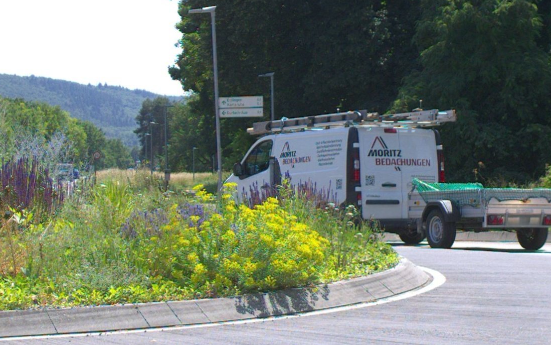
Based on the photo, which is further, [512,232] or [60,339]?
[512,232]

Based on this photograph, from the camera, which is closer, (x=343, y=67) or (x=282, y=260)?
(x=282, y=260)

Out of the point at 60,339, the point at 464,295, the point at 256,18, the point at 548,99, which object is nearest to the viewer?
the point at 60,339

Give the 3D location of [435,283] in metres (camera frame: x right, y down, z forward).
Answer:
(1.55, 1.07, 16.67)

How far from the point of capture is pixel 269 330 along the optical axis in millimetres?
13039

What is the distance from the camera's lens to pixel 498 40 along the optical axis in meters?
52.0

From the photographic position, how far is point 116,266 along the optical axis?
13.9 metres

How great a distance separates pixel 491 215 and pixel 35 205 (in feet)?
33.5

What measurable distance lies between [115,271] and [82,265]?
410 millimetres

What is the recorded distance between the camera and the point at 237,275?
13848 millimetres

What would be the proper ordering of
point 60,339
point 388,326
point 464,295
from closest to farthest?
point 60,339 → point 388,326 → point 464,295

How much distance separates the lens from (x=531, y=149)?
52.3m

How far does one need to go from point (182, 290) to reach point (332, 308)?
1355mm

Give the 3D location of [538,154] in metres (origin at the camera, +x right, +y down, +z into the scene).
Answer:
(8.06, -0.53, 52.99)

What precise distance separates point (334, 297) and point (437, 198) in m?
11.9

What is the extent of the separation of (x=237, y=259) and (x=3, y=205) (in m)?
3.25

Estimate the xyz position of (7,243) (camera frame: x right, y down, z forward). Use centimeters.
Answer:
(-233, 61, 1492)

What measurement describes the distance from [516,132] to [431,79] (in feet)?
10.9

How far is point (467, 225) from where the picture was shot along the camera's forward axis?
24.9 m

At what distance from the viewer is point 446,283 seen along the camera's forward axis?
1705cm

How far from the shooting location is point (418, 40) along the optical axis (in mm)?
60259

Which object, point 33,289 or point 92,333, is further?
point 33,289

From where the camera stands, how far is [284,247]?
13.9 m
